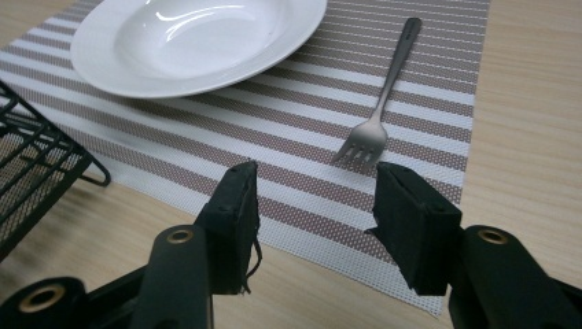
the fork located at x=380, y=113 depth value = 20.2 cm
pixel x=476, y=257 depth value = 6.1 cm
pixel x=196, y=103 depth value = 23.3 cm
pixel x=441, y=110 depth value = 20.2 cm
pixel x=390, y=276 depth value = 14.5 cm
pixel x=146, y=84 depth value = 20.6 cm
